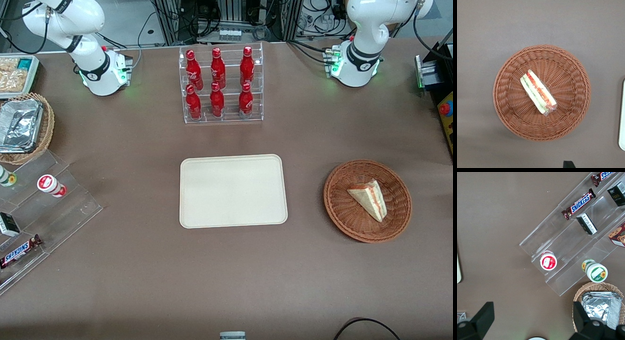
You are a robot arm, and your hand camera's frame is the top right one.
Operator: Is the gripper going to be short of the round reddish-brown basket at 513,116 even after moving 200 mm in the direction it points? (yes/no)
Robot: Yes
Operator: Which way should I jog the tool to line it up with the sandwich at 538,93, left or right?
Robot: Right
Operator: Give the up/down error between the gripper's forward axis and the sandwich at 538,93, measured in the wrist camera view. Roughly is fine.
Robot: Up: 23 mm
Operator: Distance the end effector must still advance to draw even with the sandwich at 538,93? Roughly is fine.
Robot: Around 359 mm
